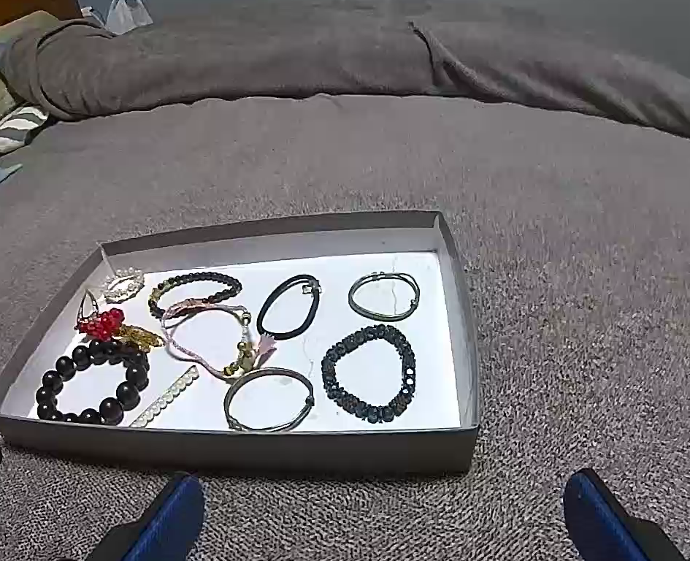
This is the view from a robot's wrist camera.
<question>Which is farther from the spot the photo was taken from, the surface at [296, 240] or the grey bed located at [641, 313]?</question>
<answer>The surface at [296, 240].</answer>
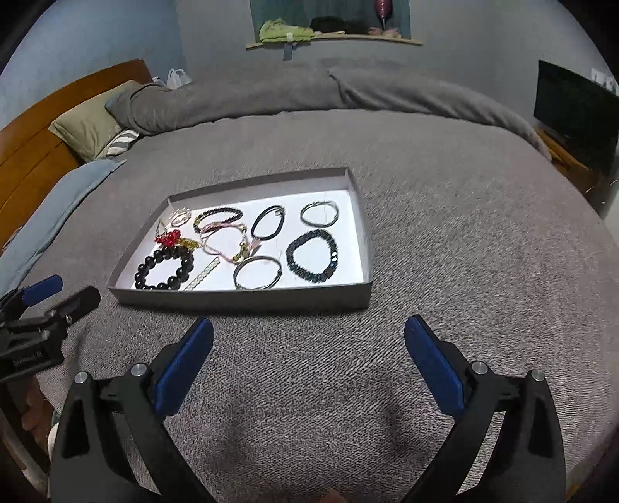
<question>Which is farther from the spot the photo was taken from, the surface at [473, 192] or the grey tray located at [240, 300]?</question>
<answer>The surface at [473, 192].</answer>
